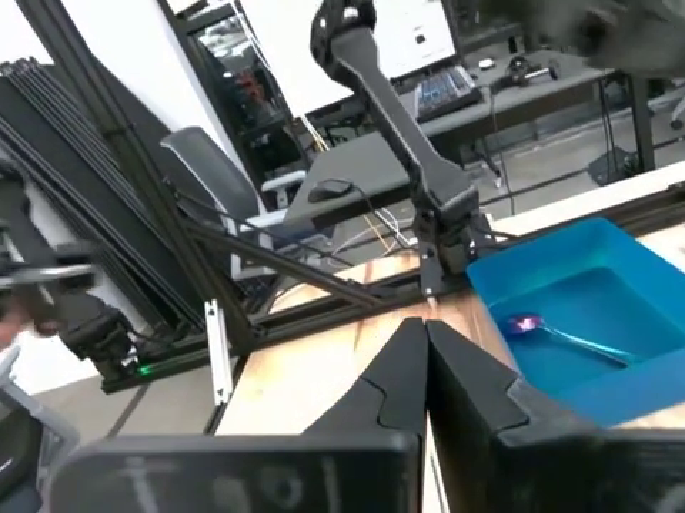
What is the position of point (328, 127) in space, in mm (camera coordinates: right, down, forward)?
(-86, -912, 3285)

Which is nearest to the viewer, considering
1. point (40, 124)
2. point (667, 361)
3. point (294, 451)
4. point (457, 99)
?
point (294, 451)

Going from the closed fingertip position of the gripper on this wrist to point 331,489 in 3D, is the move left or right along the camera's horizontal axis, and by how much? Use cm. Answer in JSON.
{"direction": "left", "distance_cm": 2.2}

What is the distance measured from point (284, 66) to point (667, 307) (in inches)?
119.56

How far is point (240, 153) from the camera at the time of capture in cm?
362.3

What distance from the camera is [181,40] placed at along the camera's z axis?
341.8cm

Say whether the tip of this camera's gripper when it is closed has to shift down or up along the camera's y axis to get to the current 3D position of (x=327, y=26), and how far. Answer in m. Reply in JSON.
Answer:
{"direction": "up", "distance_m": 0.312}

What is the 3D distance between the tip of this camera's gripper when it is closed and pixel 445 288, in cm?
56.3

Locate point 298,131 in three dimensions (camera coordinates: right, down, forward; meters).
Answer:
(-0.306, -0.911, 3.414)

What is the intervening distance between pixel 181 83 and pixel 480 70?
8.770 feet

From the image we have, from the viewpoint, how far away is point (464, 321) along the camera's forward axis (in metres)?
0.598

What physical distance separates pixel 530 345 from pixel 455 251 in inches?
7.27

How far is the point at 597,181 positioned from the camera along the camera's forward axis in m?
2.548

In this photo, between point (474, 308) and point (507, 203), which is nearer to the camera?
point (474, 308)

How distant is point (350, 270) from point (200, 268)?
280 millimetres

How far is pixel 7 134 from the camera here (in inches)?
99.59

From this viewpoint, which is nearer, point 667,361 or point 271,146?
point 667,361

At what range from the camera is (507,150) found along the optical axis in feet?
11.495

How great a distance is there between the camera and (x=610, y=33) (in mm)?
283

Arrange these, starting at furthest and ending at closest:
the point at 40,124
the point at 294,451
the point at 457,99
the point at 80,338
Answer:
the point at 40,124
the point at 457,99
the point at 80,338
the point at 294,451

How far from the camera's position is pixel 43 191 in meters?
2.703

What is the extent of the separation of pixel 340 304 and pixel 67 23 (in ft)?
1.654

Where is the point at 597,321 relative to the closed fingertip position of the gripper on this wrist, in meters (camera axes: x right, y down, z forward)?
(0.266, 0.055, 0.387)

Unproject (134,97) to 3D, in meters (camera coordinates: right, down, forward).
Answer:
(-1.342, -1.038, 3.134)

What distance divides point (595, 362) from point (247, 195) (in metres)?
2.052

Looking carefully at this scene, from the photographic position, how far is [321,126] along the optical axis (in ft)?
10.783

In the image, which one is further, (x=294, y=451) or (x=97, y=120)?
(x=97, y=120)
